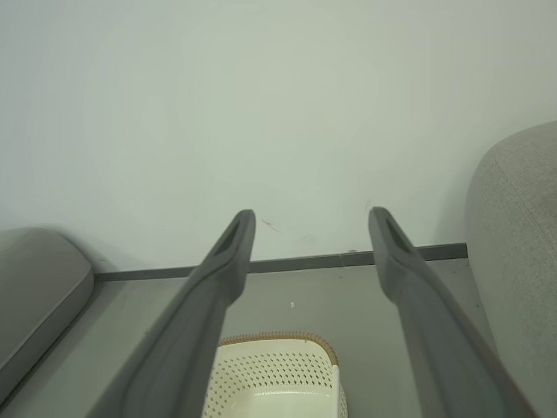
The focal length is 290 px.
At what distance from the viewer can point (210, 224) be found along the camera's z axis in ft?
2.57

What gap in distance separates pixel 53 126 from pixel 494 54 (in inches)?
36.38

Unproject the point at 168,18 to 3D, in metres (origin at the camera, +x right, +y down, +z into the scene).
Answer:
(-0.183, -0.318, 0.475)

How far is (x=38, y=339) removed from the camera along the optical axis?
0.85 m

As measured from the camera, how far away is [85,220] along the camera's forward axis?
3.071ft

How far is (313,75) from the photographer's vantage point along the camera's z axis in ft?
1.52

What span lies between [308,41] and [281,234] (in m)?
0.45

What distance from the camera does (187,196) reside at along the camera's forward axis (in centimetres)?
73.8

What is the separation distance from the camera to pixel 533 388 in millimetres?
232

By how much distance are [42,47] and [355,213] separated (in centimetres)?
73.8

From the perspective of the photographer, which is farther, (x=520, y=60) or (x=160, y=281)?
(x=160, y=281)

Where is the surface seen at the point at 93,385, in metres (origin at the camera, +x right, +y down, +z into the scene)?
(-0.474, 0.453, 0.741)

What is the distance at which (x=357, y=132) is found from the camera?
504mm

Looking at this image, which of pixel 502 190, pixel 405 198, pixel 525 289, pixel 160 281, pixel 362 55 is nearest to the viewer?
pixel 525 289

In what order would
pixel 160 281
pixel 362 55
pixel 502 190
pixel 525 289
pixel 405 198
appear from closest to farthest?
1. pixel 525 289
2. pixel 502 190
3. pixel 362 55
4. pixel 405 198
5. pixel 160 281

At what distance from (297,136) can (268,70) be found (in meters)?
0.13

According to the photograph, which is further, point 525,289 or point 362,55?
point 362,55

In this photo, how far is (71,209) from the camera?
0.92 meters

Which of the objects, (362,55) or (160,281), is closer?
(362,55)

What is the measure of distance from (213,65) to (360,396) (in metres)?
0.64

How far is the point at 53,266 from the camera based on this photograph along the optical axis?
0.93m

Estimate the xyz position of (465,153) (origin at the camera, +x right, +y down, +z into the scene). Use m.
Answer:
(0.325, -0.096, 0.469)

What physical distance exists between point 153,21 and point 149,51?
0.183 ft
